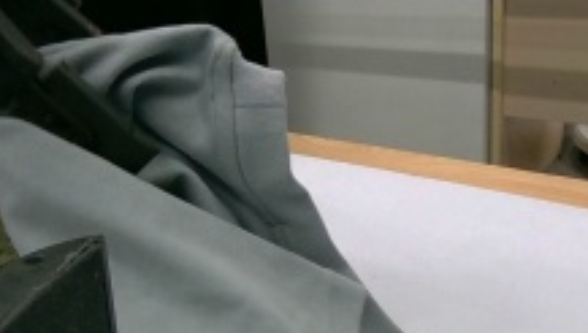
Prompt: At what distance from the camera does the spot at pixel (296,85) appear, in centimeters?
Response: 172.9

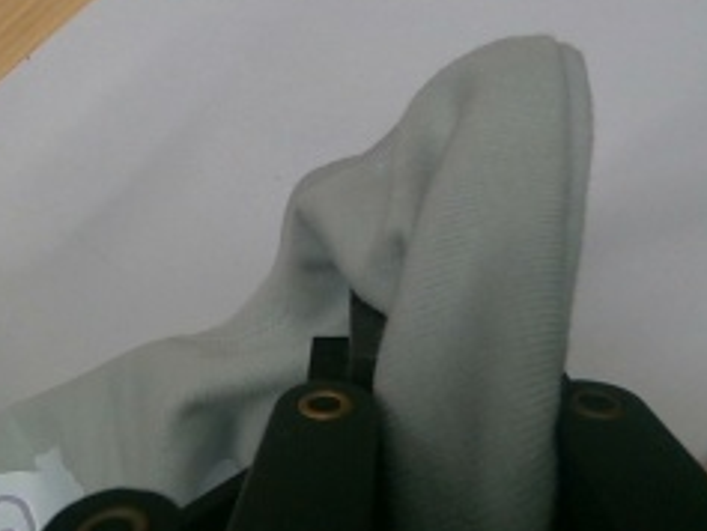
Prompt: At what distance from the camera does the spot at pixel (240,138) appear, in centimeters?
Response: 34.8

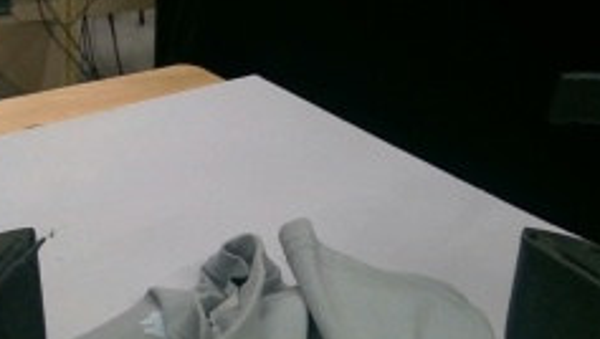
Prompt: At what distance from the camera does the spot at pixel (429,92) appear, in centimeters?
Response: 91.1

